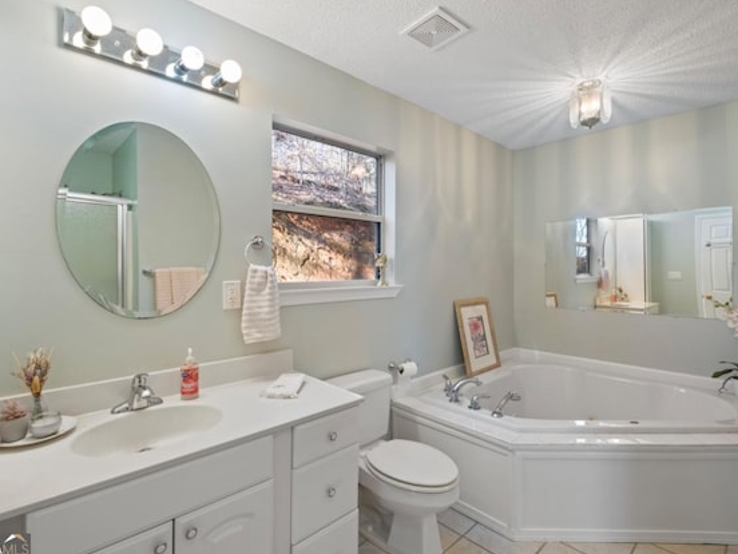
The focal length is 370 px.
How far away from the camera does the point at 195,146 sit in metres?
1.55

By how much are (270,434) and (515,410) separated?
2333 mm

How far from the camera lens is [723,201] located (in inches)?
94.5

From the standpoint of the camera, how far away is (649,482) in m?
1.81

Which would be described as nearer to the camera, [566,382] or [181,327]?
[181,327]

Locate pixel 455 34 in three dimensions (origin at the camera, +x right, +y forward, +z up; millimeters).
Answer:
(400, 1704, 1124)

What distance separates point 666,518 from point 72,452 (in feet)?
8.30

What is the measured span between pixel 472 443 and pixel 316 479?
994 millimetres

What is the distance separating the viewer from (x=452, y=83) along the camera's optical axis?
2168mm

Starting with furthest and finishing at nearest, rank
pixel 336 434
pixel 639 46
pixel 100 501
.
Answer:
pixel 639 46 > pixel 336 434 > pixel 100 501

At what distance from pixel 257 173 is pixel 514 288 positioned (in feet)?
8.46

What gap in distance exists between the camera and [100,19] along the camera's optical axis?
1.26 meters

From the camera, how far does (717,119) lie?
240 cm

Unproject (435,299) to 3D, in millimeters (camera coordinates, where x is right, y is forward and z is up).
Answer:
(479, 2663, -159)

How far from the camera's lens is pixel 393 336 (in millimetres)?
2372

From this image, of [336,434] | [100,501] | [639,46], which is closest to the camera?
[100,501]

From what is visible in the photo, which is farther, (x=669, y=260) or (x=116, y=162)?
(x=669, y=260)

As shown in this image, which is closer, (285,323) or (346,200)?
(285,323)

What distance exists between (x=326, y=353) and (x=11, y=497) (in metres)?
1.32

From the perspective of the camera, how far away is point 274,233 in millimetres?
1914

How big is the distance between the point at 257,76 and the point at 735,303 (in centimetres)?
315

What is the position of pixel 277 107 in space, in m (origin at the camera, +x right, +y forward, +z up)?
(-0.45, 1.81, 0.83)

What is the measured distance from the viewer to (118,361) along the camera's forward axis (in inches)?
53.6
